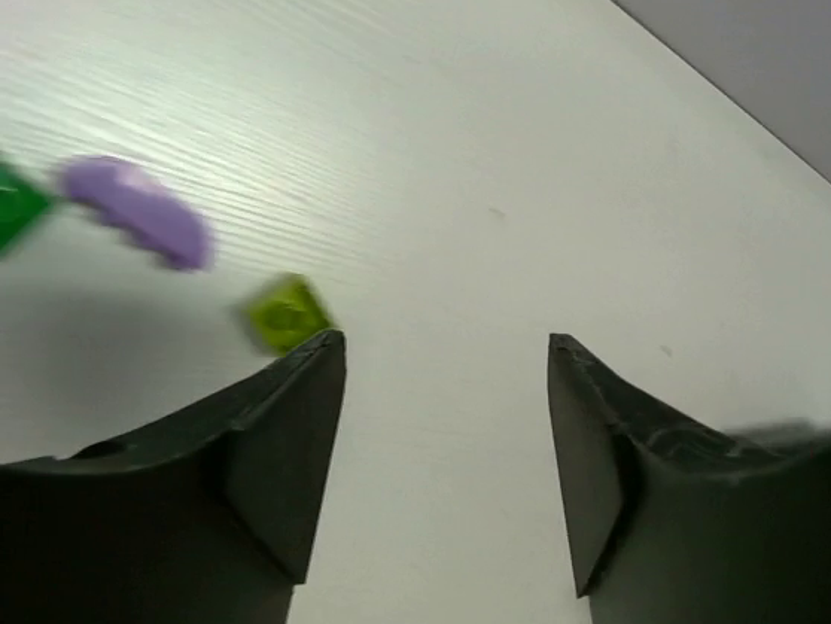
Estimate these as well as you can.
Rotate the picture 90 degrees anticlockwise: which edge, bottom or top, is the lime-green lego seen at <289, 312> now closer to?
Answer: bottom
If an outpainting tool extended the scene outward past the lime-green lego seen at <289, 312>, away from the purple lego seen at <130, 203>, which border would grow, right or left?
Answer: right
Suppose a fan blew on the purple lego seen at <130, 203> from the side that faces the centre of the picture. Which way would it get pushed, left or right?
Answer: left
